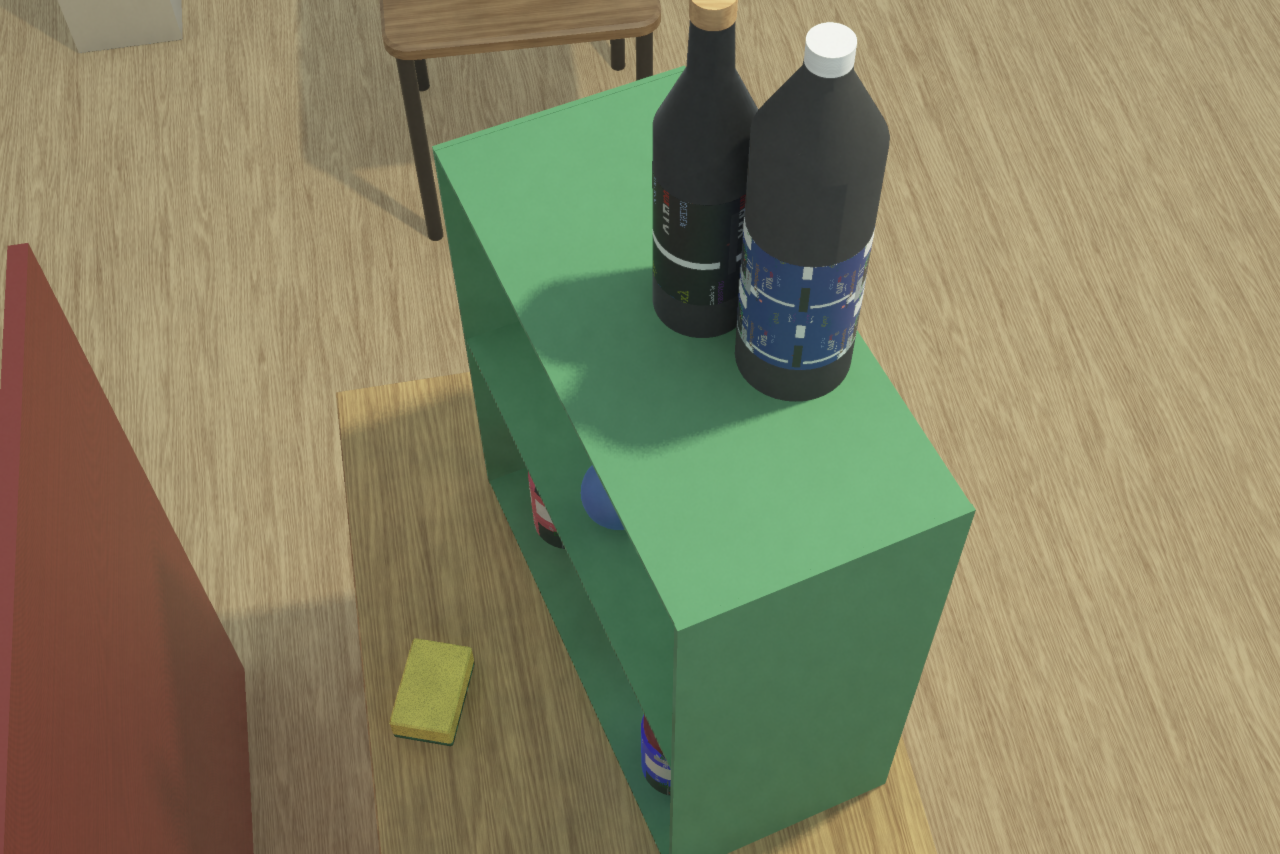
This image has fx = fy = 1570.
the bottle near 809,222 to the sponge near 432,692 straight line	76 cm
range delta the spot at 37,104 minus the spot at 835,455	188 cm
distance from camera to the sponge near 432,692	156 cm
the bottle near 809,222 distance from lens	100 cm
depth of the spot at 210,237	282 cm
